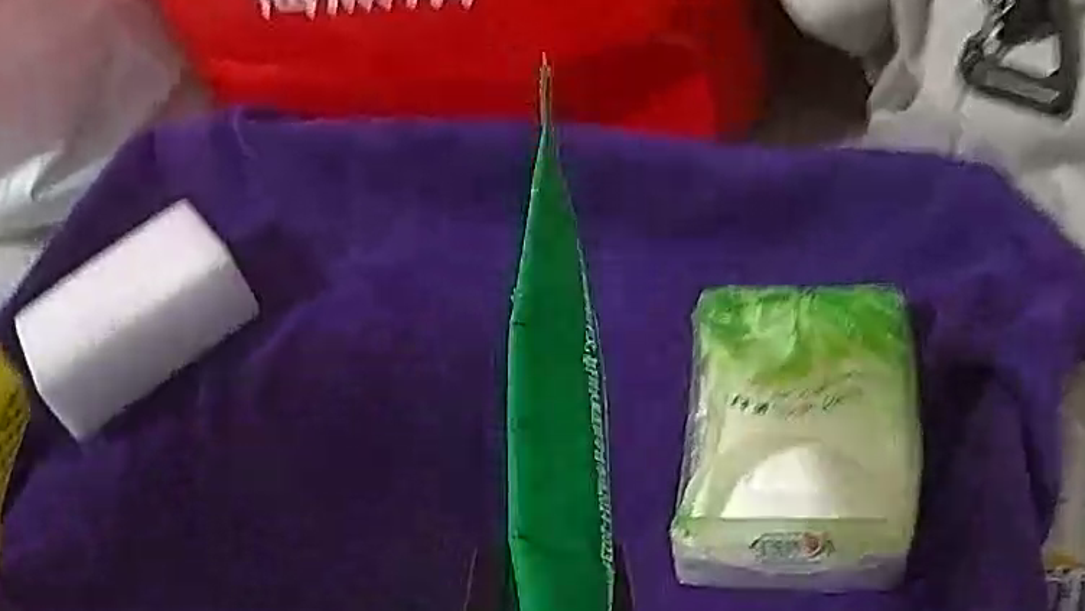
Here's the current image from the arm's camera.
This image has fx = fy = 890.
Question: If you stood opposite the camera facing the lens, which side is the green tissue pack on, right or left?
Answer: left

Question: If we cropped this photo down to only its right half, would the green tissue pack still be in it?
Answer: yes

Question: If you swept your gaze across the photo from one side edge to the other, which edge, right or left, should you start from to reach the towel at <273, 516> as early as possible?
Answer: left

Question: Which direction, right or left, would you tug the towel at <273, 516> to get it nearer the middle of the image?
Answer: right

Question: For the white sponge block at <136, 312> and the flat green packet at <554, 402> to be equally far from the camera by moving only the white sponge block at <136, 312>, should the white sponge block at <136, 312> go toward the camera or away from the camera?
Answer: toward the camera

Question: If an ultrasonic sensor beside the lens pinged both, which echo would return first: the flat green packet at <554, 402> or the green tissue pack?
Answer: the flat green packet

